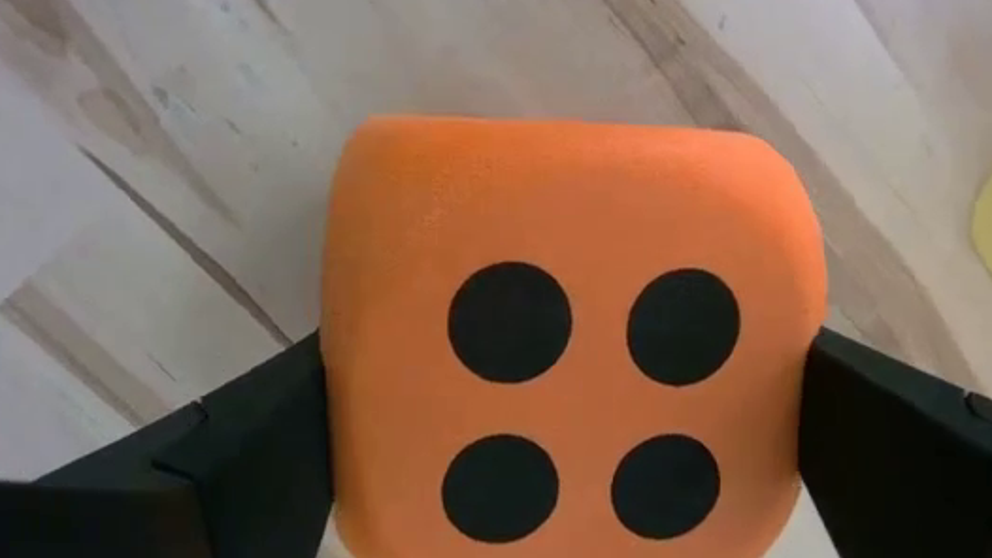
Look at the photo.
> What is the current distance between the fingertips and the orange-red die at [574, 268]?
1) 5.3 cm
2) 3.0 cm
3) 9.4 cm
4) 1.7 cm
2
